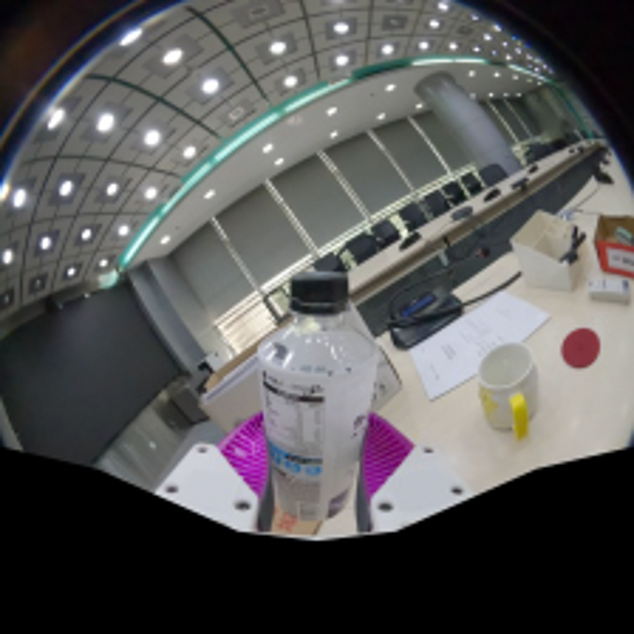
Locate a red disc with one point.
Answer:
(581, 346)

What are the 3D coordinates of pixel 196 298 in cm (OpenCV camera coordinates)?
(-270.1, -37.7, 501.4)

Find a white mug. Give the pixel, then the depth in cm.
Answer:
(508, 389), 20.1 cm

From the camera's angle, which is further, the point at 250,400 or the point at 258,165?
the point at 258,165

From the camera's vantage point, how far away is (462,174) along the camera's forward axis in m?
4.568

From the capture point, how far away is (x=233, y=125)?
7.239ft

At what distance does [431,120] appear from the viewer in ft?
13.846

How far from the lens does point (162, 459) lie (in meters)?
2.635

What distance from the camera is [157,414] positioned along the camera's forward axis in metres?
3.094

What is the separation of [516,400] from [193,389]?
4159 mm

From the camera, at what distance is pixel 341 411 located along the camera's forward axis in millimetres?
91

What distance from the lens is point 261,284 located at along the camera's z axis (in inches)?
199.72

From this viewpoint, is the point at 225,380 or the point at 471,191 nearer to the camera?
the point at 225,380

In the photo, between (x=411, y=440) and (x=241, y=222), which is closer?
(x=411, y=440)

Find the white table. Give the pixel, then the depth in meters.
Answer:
(454, 425), 0.298 meters

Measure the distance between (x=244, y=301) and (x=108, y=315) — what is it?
9.493ft

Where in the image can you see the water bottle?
(318,403)

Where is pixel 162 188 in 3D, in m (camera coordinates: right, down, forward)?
(-2.074, -1.696, 2.459)

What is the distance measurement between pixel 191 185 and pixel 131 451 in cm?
390.5

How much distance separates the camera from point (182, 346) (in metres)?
4.166

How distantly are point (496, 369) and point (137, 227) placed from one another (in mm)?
4194
